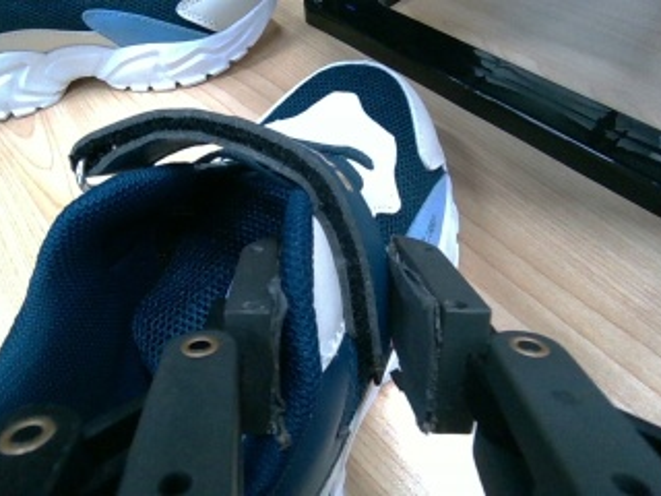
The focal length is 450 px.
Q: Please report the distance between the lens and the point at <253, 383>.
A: ~73 mm
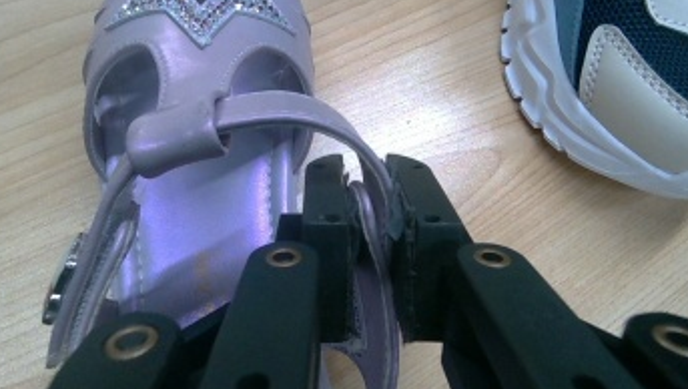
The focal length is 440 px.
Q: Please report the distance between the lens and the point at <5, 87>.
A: ~143 mm
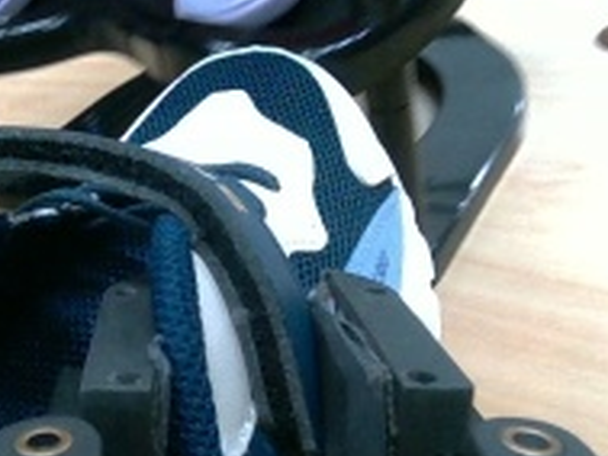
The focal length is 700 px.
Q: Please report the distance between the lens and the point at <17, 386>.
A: ~123 mm
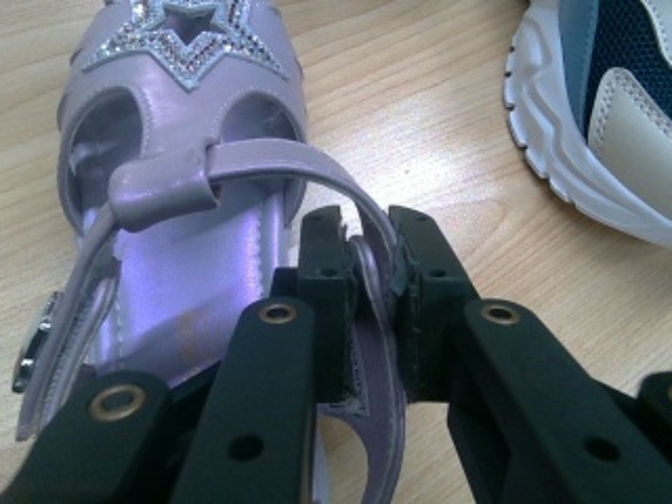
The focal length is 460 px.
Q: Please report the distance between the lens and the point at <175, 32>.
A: ~94 mm
